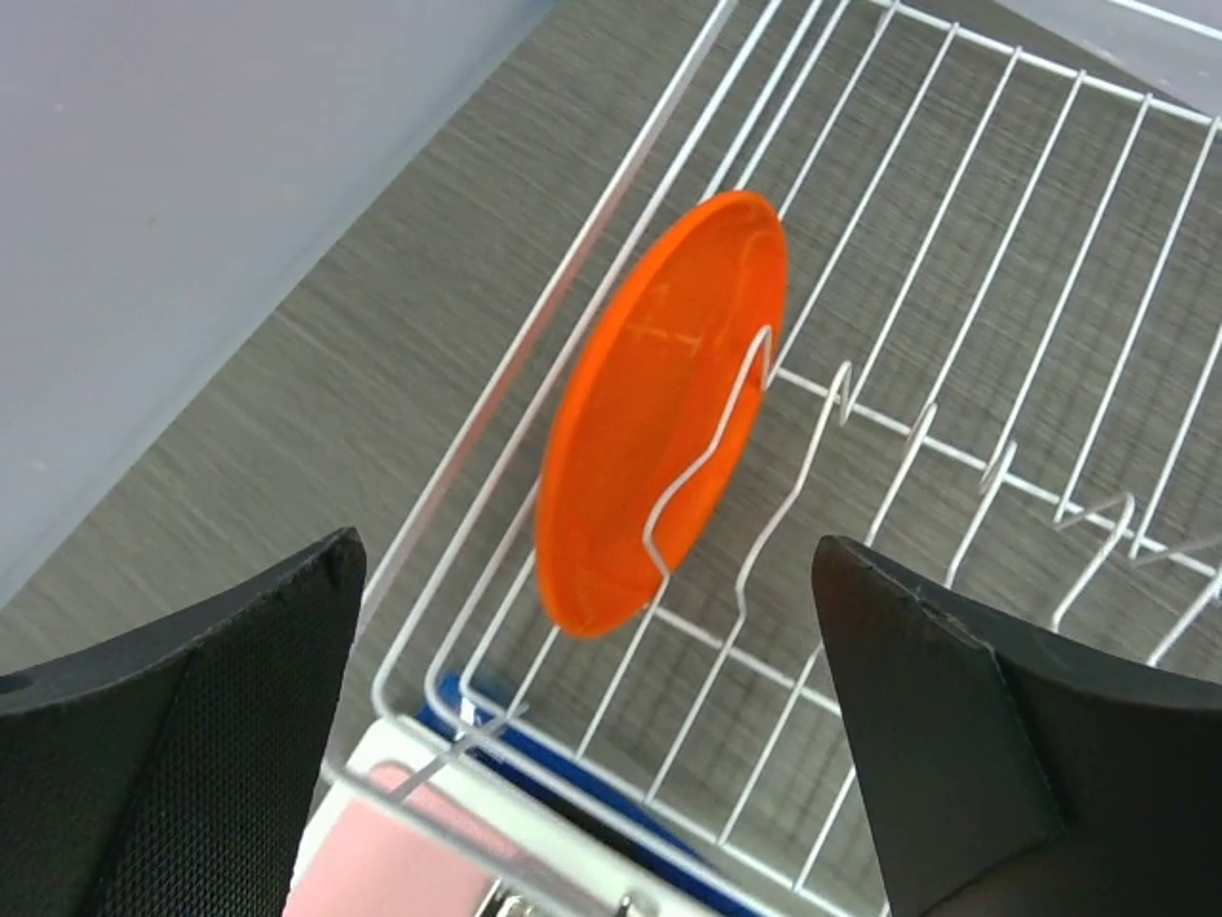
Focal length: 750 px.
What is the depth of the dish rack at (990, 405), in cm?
32.9
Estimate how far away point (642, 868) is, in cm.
26.8
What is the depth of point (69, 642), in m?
0.315
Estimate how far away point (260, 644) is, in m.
0.102
